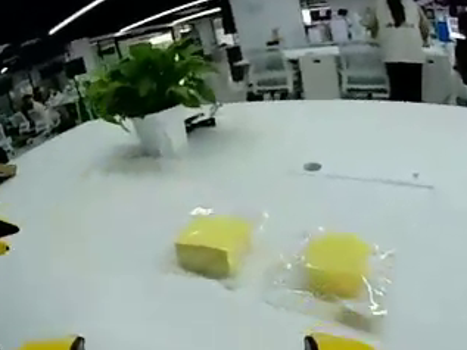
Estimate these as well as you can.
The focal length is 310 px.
Suppose the yellow block at (212, 244) and the potted plant were shifted, keeping their distances from the camera, so it looked straight through both. Which would be at the back, the potted plant or the yellow block at (212, 244)?
the potted plant
Sorting objects by depth in ascending order, with depth measured from the camera, which comes first, the yellow block at (212, 244) or the potted plant?
the yellow block
In a top-bottom mirrored copy of this photo, which side shows the potted plant, right or left?
left
